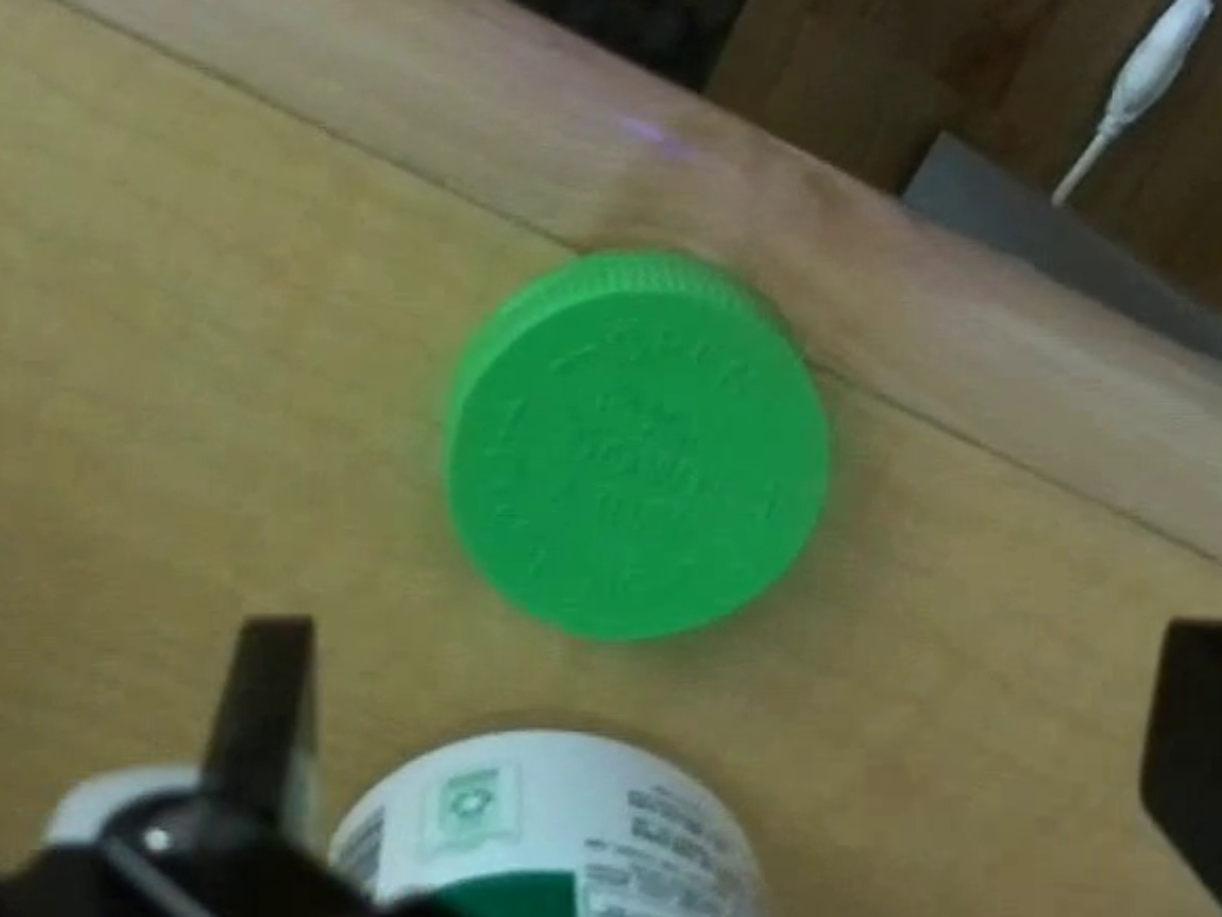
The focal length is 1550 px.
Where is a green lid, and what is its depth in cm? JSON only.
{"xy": [639, 435], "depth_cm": 23.1}
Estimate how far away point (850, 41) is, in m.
0.990
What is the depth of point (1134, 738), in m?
0.274
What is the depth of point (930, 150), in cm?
101.0
